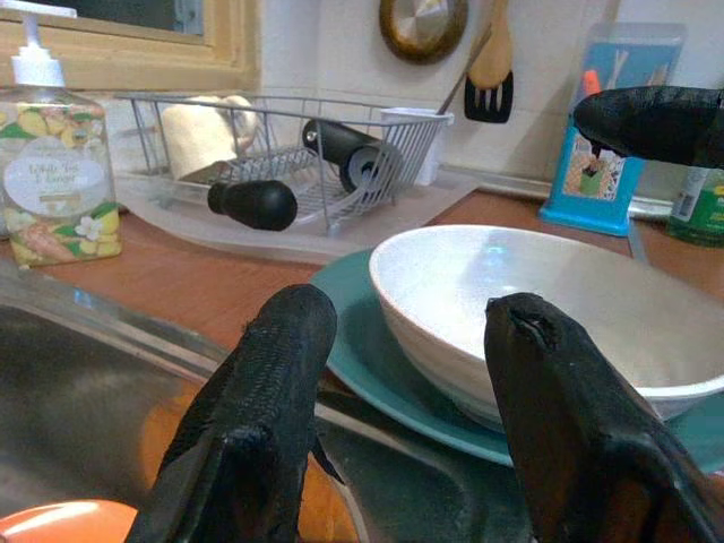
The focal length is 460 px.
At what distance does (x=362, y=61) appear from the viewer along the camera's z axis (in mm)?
796

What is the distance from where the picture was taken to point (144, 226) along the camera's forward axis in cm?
46.3

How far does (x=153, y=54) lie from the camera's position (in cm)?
56.7

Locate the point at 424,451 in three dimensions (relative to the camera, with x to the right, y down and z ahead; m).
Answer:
(0.027, 0.079, 0.204)

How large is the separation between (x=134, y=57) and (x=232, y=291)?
36.7 centimetres

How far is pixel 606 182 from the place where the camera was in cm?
58.1

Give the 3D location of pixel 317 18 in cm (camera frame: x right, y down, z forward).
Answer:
(-8.1, -44.5, 79.0)

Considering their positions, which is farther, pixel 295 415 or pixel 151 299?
pixel 151 299

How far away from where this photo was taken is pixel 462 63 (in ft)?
2.382

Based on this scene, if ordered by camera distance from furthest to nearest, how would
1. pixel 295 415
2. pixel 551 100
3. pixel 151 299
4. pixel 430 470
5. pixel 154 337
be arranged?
pixel 551 100, pixel 151 299, pixel 154 337, pixel 430 470, pixel 295 415

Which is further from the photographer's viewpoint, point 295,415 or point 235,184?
point 235,184

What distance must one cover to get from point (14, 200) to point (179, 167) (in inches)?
6.98

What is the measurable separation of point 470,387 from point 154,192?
40.4cm

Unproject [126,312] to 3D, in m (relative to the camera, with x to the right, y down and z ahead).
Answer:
(-0.158, 0.026, 0.303)

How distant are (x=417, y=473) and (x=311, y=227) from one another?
0.283m

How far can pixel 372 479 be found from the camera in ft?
0.630

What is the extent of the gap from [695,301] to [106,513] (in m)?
0.367

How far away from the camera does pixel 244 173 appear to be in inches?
20.08

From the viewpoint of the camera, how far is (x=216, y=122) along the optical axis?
48.4cm

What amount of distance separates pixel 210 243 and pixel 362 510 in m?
0.287

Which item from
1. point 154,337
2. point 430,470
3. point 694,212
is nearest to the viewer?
point 430,470

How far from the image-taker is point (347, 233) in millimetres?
454

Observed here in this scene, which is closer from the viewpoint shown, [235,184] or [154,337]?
[154,337]
